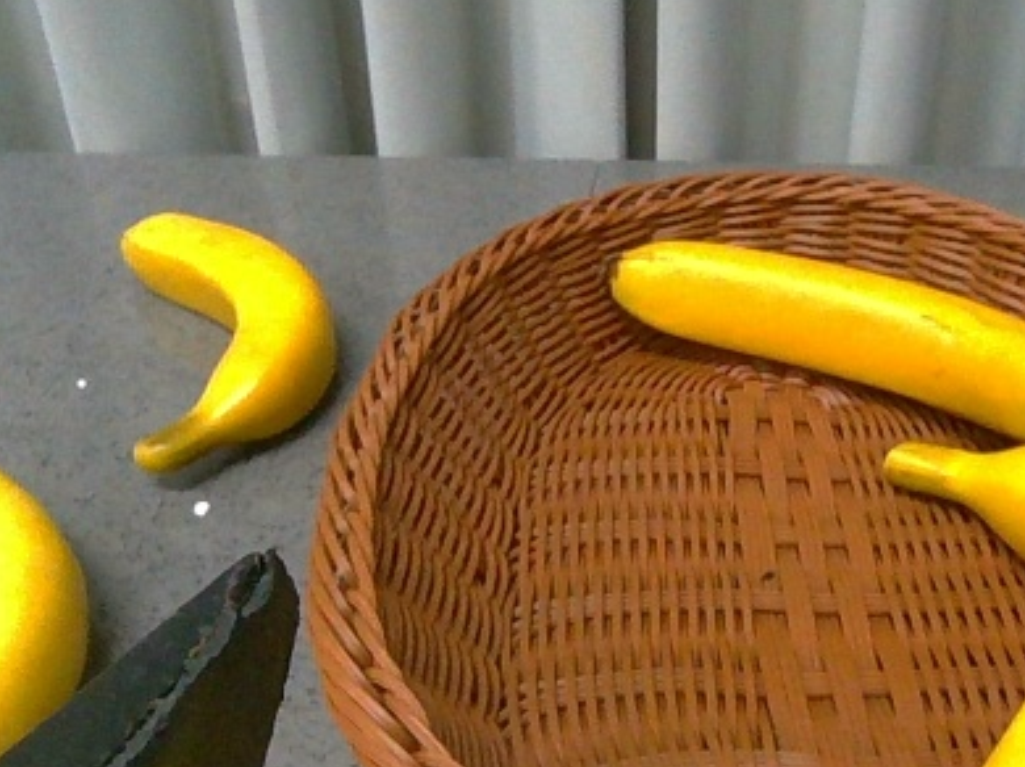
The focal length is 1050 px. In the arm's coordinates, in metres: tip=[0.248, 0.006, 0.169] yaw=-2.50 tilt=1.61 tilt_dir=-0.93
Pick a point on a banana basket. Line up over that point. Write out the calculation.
Banana basket: at (671, 676)
Where the gripper would land: below the picture
Error right in the picture ≈ 0.007 m
Error up in the picture ≈ 0.126 m
Picture right, in the arm's axes = (cos(yaw), sin(yaw)) = (cos(-2.50), sin(-2.50)) = (-0.801, -0.598)
Picture up, in the arm's axes = (-sin(yaw), cos(yaw)) = (0.598, -0.801)
Move = error right * picture right + error up * picture up = 0.007 * (-0.801, -0.598) + 0.126 * (0.598, -0.801) = (0.070, -0.105) m
Goal = tip + move = (0.248, 0.006) + (0.070, -0.105) = (0.318, -0.099) m
Length of the move = sqrt(0.070^2 + (-0.105)^2) = 0.126 m
Lined up before moving (within 0.02 m)? 0.126 >= 0.02, so no
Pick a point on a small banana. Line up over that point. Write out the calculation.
Small banana: at (222, 271)
Where the gripper would land: below the picture
Error right in the picture ≈ -0.168 m
Error up in the picture ≈ 0.316 m
Picture right, in the arm's axes = (cos(yaw), sin(yaw)) = (cos(-2.50), sin(-2.50)) = (-0.801, -0.598)
Picture up, in the arm's axes = (-sin(yaw), cos(yaw)) = (0.598, -0.801)
Move = error right * picture right + error up * picture up = -0.168 * (-0.801, -0.598) + 0.316 * (0.598, -0.801) = (0.324, -0.153) m
Goal = tip + move = (0.248, 0.006) + (0.324, -0.153) = (0.572, -0.147) m
Length of the move = sqrt(0.324^2 + (-0.153)^2) = 0.358 m
Lined up before moving (within 0.02 m)? 0.358 >= 0.02, so no
